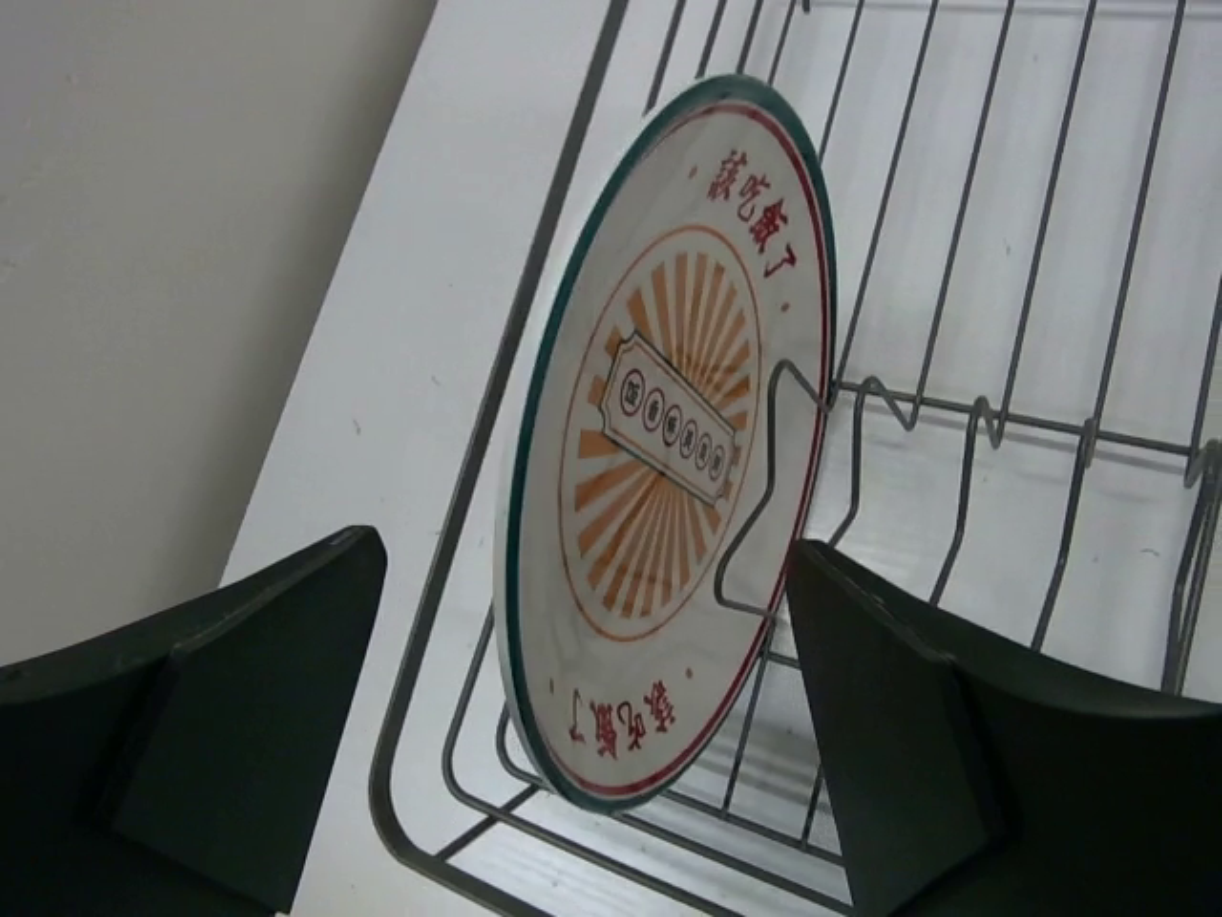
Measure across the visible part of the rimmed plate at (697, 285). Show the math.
Actual span ≈ 18.7 cm
Edges: (574, 800), (754, 81)
Apparent span = √((754 − 574)² + (800 − 81)²) = 741 px
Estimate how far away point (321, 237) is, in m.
0.41
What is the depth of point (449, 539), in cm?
35.5
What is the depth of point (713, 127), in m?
0.19
